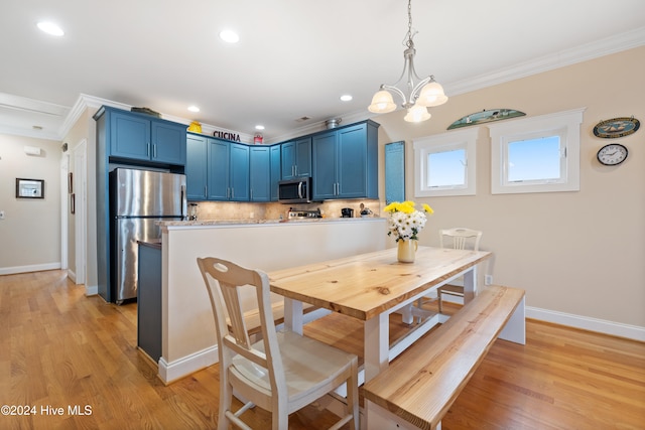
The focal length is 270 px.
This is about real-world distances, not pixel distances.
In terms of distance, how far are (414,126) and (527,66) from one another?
1255mm

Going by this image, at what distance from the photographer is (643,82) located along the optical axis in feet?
7.63

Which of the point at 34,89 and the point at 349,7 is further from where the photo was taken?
the point at 34,89

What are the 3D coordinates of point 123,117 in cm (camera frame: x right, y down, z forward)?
(-252, -124, 346)

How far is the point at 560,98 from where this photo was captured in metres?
2.68

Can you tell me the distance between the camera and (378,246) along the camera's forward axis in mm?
3799

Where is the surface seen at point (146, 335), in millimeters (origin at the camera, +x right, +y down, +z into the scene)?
(-1359, 935, 2113)

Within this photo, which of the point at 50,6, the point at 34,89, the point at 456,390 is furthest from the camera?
the point at 34,89

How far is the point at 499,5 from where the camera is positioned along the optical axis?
2033 millimetres

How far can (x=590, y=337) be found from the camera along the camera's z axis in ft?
7.95

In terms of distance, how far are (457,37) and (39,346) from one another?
14.5ft

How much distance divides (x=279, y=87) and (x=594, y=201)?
11.4 feet

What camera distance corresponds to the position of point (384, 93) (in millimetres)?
1895

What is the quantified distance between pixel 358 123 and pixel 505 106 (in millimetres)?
1744

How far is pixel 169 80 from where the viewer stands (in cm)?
313

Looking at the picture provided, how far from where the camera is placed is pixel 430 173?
3.60 meters

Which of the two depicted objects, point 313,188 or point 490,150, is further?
point 313,188

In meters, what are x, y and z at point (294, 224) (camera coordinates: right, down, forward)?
(-0.26, 0.08, 2.52)

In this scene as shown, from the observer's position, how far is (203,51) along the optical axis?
8.52 feet

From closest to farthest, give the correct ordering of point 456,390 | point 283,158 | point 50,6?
point 456,390
point 50,6
point 283,158

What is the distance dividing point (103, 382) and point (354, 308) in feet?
6.24

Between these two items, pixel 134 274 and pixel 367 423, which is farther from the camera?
pixel 134 274

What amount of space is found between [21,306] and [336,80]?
14.8ft
